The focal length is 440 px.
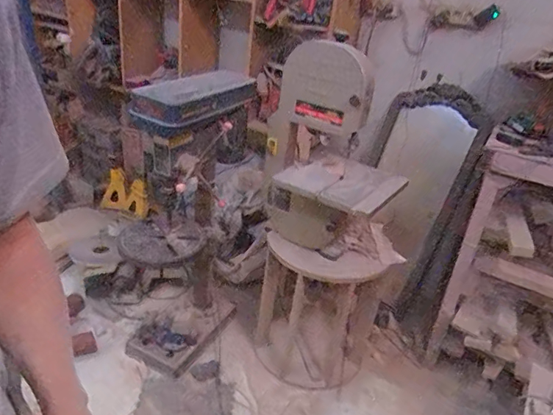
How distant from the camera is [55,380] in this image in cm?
46.4

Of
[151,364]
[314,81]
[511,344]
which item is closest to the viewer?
[314,81]

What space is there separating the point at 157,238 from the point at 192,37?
1280 mm

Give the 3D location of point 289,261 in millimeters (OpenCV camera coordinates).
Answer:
(40, 170, 1377)

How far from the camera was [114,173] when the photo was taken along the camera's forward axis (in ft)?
7.906

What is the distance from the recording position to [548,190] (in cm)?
125.4

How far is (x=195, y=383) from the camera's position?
1485mm

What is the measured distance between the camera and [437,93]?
1794mm

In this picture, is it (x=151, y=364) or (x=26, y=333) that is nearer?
(x=26, y=333)

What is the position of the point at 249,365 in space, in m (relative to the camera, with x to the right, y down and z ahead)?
(-0.096, 0.565, 1.571)

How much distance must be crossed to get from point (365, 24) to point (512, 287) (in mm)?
1172

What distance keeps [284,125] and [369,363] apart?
962mm

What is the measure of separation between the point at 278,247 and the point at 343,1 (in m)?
1.158

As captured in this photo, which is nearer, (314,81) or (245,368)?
(314,81)

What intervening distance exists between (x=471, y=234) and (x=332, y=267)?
0.548m

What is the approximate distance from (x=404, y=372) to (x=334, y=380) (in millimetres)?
280

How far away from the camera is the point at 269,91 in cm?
190.4

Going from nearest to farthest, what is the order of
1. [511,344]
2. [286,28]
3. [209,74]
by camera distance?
[511,344] → [286,28] → [209,74]

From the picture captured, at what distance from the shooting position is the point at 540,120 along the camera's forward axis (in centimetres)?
134.4

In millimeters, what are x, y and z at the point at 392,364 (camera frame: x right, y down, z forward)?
(444, 602, 1683)

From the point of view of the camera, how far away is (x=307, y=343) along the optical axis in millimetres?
1672

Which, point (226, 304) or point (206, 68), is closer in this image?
point (226, 304)

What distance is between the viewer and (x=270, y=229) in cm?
148.9
